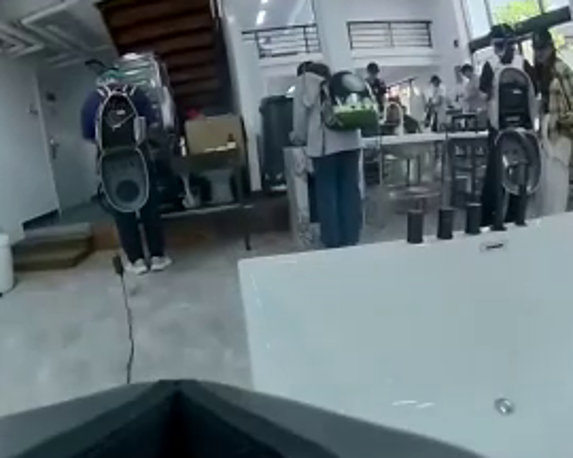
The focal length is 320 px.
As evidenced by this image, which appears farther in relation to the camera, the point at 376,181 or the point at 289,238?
the point at 376,181

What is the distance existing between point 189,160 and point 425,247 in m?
2.157

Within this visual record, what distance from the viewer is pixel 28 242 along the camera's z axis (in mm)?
2753

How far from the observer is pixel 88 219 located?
3204mm

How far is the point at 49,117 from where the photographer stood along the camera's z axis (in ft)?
12.156

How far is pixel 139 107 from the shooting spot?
2050mm

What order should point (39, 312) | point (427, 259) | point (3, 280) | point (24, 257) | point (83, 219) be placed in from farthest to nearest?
point (83, 219), point (24, 257), point (3, 280), point (39, 312), point (427, 259)

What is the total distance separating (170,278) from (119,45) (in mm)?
3192

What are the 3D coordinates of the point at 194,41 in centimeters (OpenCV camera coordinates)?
(-105.7, -244.5, 362.6)

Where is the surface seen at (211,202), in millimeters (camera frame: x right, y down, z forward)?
(-734, -264, 3100)

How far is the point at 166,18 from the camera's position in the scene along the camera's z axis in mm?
3289

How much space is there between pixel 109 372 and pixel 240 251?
165.2cm

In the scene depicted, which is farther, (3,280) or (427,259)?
(3,280)

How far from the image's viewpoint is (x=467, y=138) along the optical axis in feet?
10.905

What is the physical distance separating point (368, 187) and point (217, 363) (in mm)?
2706

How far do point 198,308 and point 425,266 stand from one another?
1.320m

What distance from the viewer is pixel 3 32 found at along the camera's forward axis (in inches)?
83.61

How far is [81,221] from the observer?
316.9 centimetres

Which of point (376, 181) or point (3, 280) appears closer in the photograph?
point (3, 280)

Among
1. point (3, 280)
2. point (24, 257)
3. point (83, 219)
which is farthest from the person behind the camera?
point (83, 219)

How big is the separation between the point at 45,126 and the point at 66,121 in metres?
0.617

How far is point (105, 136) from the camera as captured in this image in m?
1.945

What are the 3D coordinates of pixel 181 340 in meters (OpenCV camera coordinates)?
(-0.495, 0.562, 1.472)
